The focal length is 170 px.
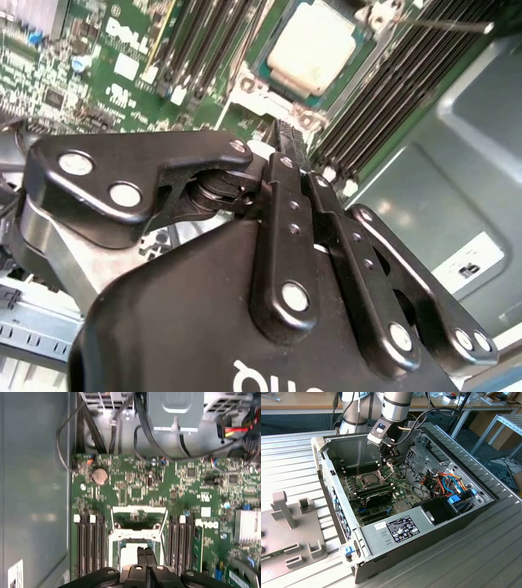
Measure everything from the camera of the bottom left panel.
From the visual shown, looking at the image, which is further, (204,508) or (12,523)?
(204,508)

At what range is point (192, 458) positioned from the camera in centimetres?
22.5

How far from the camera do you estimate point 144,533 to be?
0.750ft

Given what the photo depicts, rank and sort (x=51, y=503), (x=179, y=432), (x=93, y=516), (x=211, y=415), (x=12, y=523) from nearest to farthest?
(x=12, y=523) < (x=179, y=432) < (x=51, y=503) < (x=93, y=516) < (x=211, y=415)

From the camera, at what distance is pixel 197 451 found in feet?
0.81

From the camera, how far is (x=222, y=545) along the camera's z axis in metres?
0.24

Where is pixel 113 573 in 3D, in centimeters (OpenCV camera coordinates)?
(-1.1, 5.2, 10.4)

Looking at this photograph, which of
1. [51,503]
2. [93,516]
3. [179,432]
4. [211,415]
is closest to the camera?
[179,432]

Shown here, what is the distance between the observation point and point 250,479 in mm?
235

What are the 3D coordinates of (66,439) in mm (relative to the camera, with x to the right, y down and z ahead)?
(-82, -64, 216)

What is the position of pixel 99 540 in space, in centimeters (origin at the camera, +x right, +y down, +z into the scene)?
(-4.3, 7.0, 23.6)

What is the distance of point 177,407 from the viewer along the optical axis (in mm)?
150

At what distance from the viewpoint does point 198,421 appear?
0.496ft

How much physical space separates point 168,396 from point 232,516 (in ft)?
0.60

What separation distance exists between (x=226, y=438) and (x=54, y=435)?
20.9cm

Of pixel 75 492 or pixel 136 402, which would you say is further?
pixel 75 492

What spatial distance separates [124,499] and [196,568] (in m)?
0.13

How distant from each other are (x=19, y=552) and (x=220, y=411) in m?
0.28

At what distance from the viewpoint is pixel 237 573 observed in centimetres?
20.1

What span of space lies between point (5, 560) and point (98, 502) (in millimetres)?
130

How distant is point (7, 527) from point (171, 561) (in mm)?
200

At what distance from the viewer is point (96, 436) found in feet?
0.79

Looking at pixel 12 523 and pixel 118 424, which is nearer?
pixel 12 523
